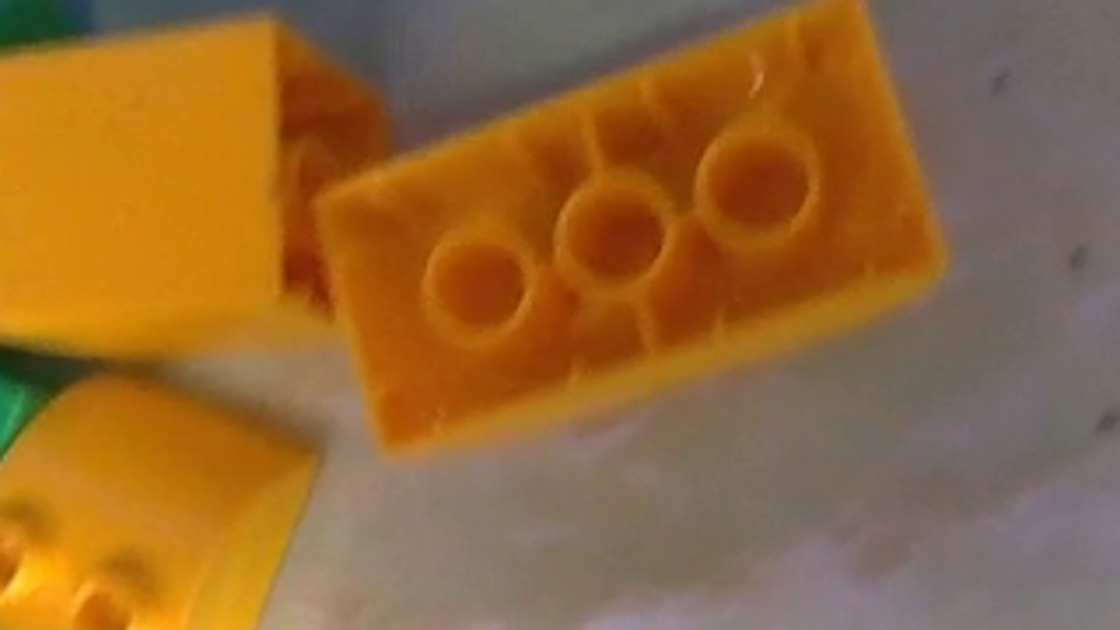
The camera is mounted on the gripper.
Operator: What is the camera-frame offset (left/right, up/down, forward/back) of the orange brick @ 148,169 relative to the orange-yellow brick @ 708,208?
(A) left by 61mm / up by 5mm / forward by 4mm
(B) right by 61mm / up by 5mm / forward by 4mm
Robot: (A) left by 61mm / up by 5mm / forward by 4mm
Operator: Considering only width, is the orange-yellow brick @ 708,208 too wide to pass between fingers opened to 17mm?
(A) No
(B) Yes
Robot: (B) Yes
